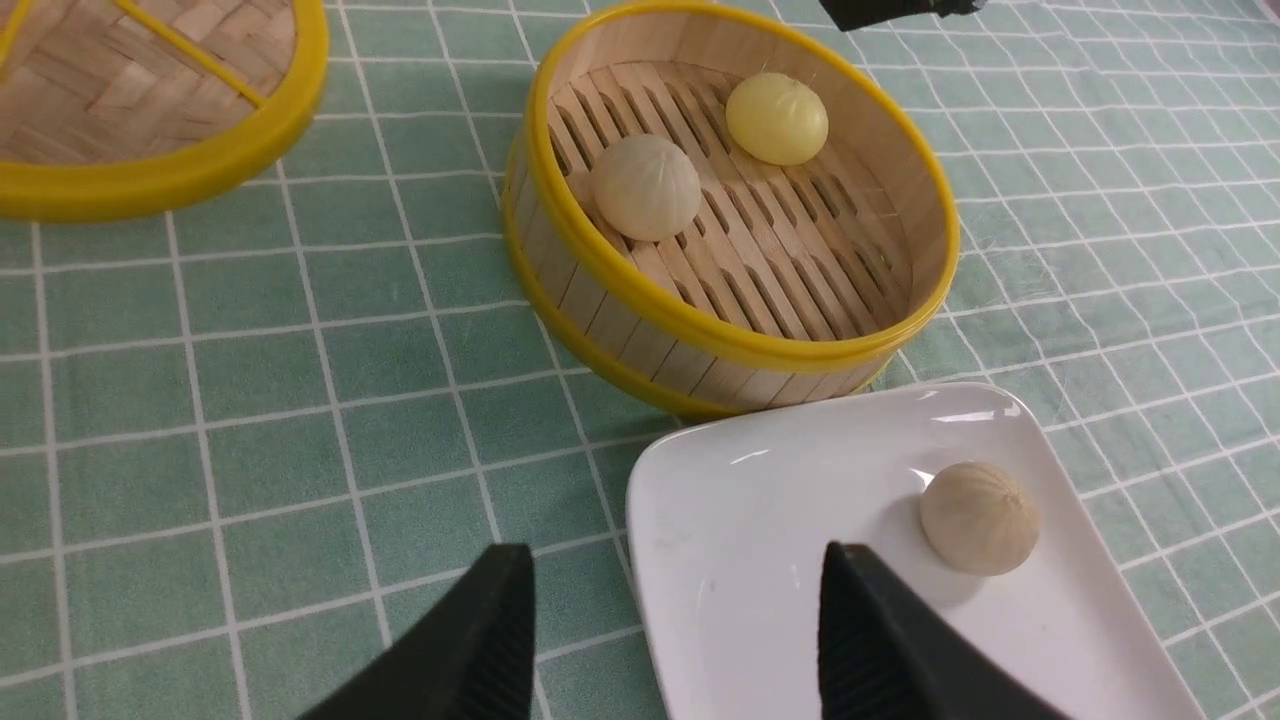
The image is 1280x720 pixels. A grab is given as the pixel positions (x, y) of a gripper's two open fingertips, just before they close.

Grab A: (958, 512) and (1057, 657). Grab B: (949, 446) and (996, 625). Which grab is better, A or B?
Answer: B

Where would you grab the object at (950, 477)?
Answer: [[912, 464], [1011, 600]]

